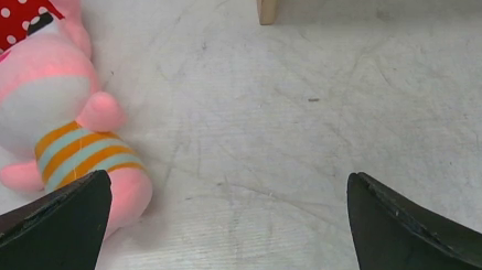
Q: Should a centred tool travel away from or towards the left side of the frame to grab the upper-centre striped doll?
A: Towards
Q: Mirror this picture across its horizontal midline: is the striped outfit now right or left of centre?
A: Left
